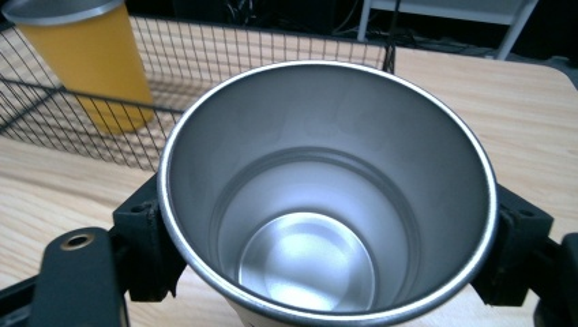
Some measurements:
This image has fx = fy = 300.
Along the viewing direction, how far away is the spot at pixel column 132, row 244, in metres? Around 0.067 m.
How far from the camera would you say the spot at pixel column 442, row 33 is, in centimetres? 182.0 cm, roughly.
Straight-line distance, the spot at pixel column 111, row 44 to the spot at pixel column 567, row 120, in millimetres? Best guess: 443 mm.
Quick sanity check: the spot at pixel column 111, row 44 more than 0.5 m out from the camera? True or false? False
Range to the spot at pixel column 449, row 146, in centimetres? About 8.2 cm.
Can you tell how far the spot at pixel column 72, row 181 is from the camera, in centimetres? About 25.8 cm from the camera.
